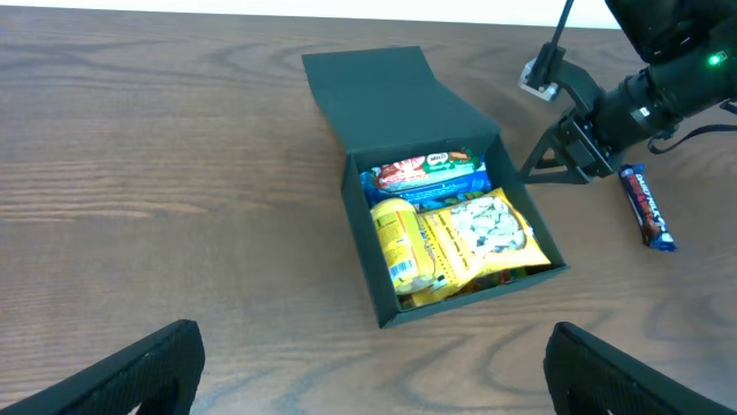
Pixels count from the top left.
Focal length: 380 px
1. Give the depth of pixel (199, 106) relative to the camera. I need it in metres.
0.499 metres
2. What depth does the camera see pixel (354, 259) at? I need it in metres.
0.439 metres
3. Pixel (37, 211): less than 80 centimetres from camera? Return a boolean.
true
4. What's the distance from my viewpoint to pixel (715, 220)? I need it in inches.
22.1 inches
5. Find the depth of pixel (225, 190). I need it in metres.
0.451 metres
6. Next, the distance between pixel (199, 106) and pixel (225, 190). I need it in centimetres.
13.6 centimetres
